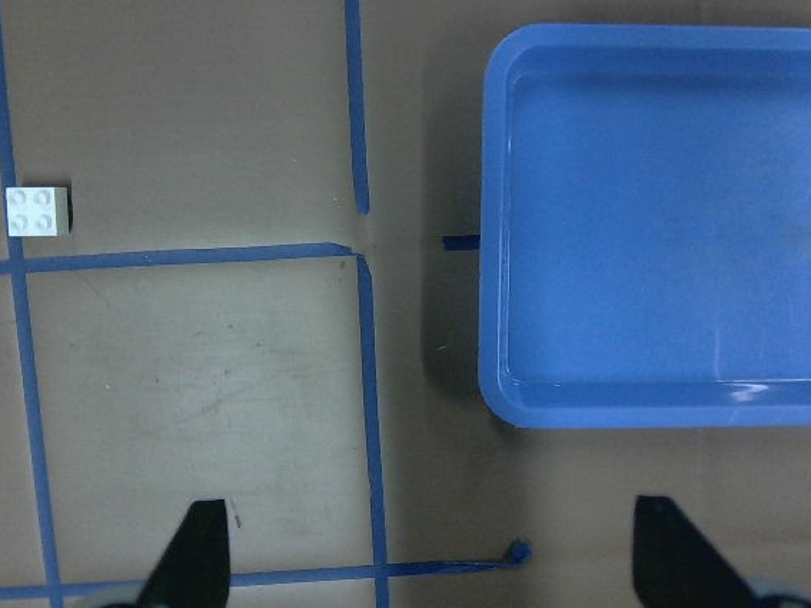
Prompt: Can you tell me how I should move the hand, sideways, vertically and forward or back, to get to the blue tray at [660, 218]?
Options: right by 18.2 cm; down by 5.9 cm; forward by 31.2 cm | right by 18.2 cm; up by 5.9 cm; forward by 31.2 cm | left by 18.2 cm; up by 5.9 cm; forward by 31.2 cm | left by 18.2 cm; down by 5.9 cm; forward by 31.2 cm
Response: right by 18.2 cm; up by 5.9 cm; forward by 31.2 cm

